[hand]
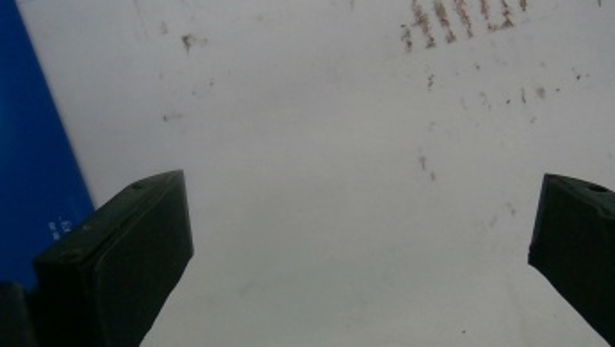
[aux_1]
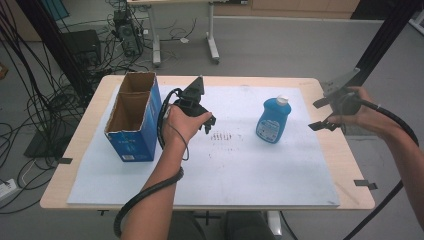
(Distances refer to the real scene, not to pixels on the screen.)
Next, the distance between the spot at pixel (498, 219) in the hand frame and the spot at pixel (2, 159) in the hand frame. 0.249 m
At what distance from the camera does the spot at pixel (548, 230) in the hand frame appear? 0.090 m
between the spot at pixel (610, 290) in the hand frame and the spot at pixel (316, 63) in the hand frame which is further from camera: The spot at pixel (316, 63) in the hand frame
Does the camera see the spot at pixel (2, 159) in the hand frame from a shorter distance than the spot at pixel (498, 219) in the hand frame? Yes
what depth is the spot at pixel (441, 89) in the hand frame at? 0.211 m
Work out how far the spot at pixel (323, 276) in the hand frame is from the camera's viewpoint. 0.229 m
